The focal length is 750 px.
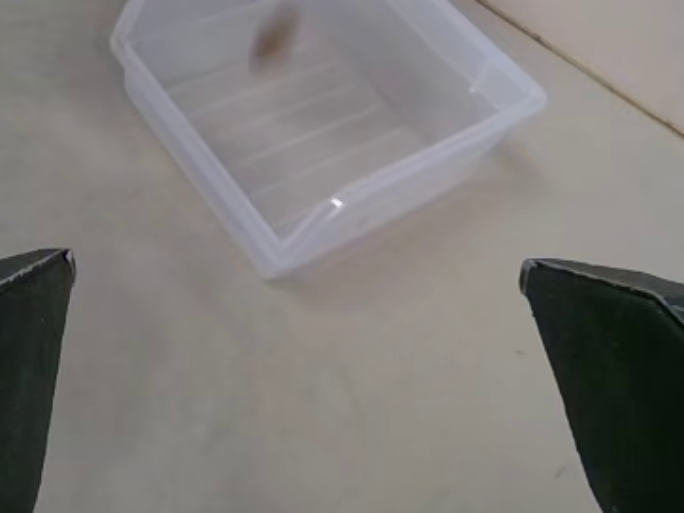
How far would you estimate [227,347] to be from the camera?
21.4 cm

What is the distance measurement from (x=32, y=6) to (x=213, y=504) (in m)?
0.19

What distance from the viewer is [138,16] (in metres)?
0.23

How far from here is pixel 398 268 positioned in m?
0.25

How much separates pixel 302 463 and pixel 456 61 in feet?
0.49

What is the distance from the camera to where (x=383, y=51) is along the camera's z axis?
11.72 inches

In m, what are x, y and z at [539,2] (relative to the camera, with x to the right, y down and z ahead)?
(0.094, -0.121, 0.364)

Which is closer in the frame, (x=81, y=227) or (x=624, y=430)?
(x=624, y=430)

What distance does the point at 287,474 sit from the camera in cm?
20.0

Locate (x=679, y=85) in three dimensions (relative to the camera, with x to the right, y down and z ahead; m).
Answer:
(0.152, -0.078, 0.357)

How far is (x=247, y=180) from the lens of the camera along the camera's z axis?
24.7 centimetres

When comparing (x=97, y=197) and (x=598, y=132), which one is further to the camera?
(x=598, y=132)

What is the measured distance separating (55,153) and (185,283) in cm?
6.3

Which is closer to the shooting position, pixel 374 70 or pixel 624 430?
pixel 624 430

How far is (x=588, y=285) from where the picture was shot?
0.300 ft

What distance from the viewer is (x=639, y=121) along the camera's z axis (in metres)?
0.34

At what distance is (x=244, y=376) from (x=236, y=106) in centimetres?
10.3

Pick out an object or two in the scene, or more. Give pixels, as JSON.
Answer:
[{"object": "clear plastic box", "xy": [475, 131]}]
